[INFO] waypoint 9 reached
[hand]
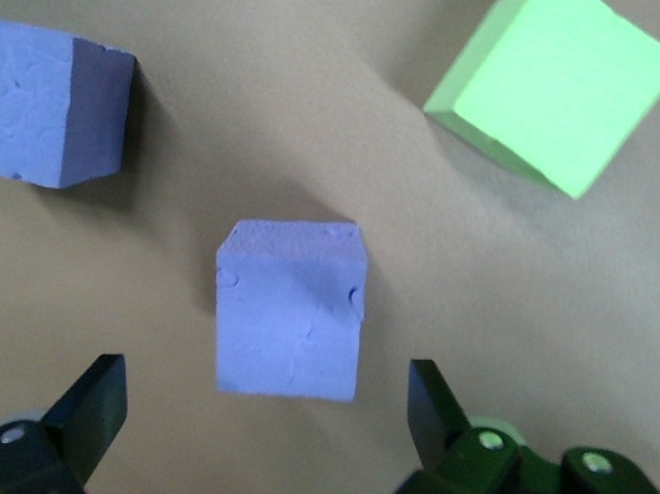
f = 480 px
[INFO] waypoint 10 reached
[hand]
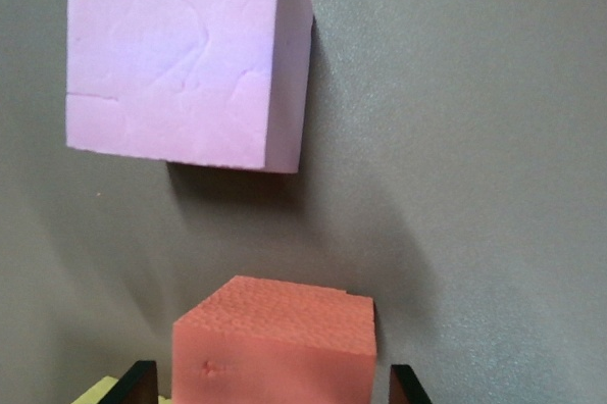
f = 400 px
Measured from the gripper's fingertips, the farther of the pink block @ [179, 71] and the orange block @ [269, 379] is the pink block.
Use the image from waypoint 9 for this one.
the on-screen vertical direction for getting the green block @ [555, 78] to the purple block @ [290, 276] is down
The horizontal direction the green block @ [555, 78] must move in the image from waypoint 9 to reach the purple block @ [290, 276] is left.
